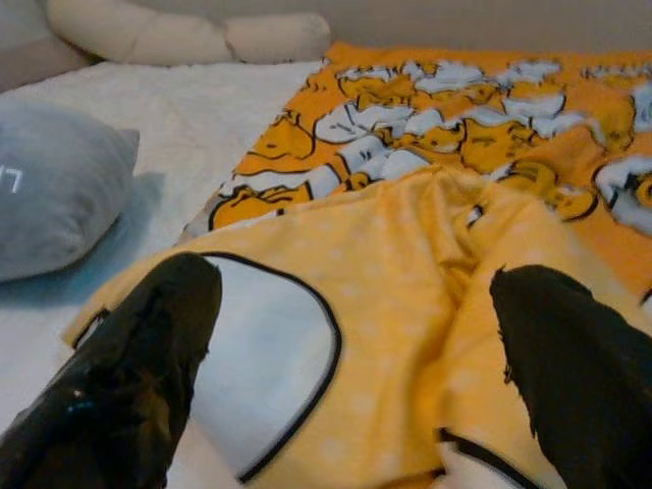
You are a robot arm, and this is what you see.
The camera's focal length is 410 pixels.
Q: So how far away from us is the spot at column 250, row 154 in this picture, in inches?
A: 21.6
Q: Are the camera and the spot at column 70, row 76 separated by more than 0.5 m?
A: yes
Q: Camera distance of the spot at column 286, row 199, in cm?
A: 43.1
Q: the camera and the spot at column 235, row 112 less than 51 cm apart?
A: no
